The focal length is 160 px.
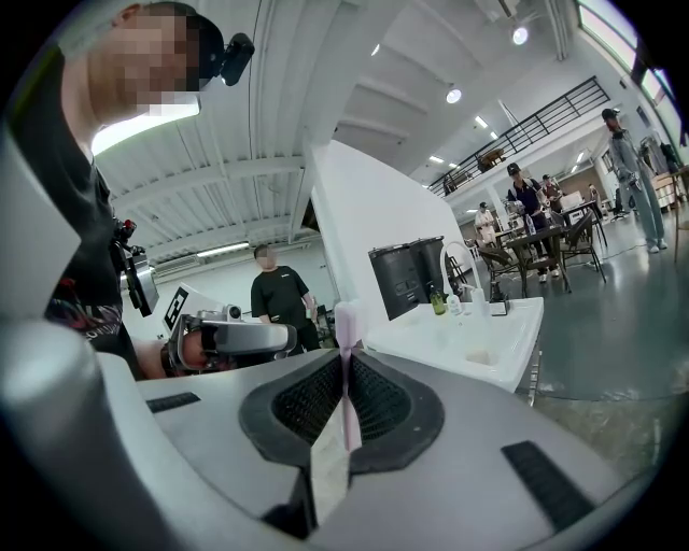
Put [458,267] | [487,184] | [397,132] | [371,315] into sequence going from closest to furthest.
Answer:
[371,315] < [458,267] < [487,184] < [397,132]

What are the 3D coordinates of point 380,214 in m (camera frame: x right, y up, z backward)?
(0.517, 0.819, -2.339)

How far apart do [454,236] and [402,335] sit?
3.684 metres

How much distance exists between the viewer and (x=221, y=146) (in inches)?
48.96

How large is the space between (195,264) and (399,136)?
7068 millimetres

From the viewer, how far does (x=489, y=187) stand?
11.341ft

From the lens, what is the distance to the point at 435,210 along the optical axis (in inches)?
128.95

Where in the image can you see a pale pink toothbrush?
(348, 322)

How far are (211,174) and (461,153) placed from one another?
21.048 ft

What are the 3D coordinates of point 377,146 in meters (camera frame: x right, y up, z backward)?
(1.037, 4.059, -4.595)

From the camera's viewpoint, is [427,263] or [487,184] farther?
[487,184]

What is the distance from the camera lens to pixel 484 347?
1.289ft

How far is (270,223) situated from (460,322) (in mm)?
3568

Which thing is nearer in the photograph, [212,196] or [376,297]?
[376,297]

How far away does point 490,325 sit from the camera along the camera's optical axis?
1.647ft

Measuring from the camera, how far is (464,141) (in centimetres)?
355.3

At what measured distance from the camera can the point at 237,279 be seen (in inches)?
155.27

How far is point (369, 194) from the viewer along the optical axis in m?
2.389
